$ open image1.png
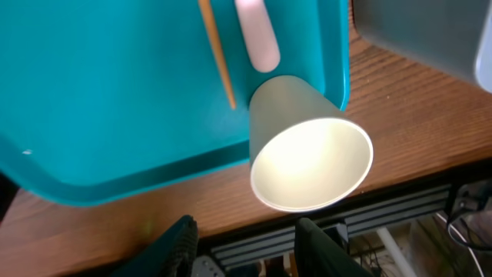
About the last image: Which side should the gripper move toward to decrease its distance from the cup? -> Right.
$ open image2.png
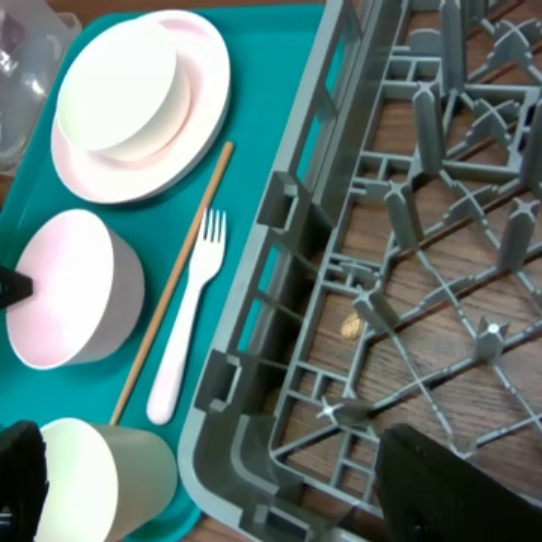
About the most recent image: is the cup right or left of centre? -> Left.
